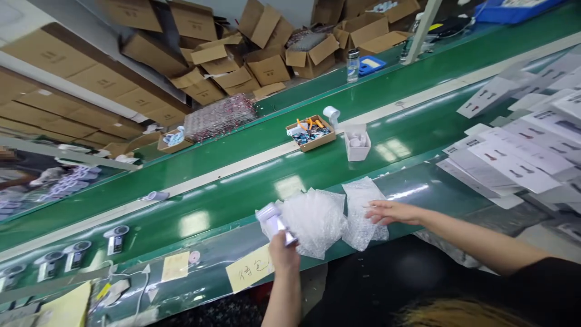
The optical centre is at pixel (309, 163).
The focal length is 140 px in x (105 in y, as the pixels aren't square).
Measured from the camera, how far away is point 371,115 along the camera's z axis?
751 millimetres

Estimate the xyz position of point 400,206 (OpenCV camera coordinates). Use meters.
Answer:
(0.229, 0.145, 0.358)

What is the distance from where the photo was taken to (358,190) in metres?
0.555

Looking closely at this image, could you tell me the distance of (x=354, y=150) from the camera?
0.523 metres

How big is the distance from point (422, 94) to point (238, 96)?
42.70 inches

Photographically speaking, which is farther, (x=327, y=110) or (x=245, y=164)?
(x=245, y=164)

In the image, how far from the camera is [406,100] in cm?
74.7

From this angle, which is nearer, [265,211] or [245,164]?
[265,211]

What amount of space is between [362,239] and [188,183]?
0.949 m

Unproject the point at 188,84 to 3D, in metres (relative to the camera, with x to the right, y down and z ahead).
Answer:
(-1.838, -1.582, 2.154)

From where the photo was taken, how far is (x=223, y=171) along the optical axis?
0.772m

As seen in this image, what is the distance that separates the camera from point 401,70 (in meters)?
0.984

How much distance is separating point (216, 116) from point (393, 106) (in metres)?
1.057

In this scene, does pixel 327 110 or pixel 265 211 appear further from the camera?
pixel 327 110

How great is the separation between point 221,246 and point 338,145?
787mm

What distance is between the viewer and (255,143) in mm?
933

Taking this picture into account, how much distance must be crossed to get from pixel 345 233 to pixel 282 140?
760 mm

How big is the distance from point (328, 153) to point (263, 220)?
19.62 inches

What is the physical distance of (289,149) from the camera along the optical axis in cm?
75.5

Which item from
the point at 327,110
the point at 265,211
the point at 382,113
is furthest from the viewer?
the point at 382,113

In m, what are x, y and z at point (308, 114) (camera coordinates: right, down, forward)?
(-0.012, -0.463, 1.026)

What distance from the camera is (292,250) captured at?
1.158ft

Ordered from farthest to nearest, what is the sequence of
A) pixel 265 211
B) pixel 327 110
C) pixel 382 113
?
pixel 382 113, pixel 327 110, pixel 265 211
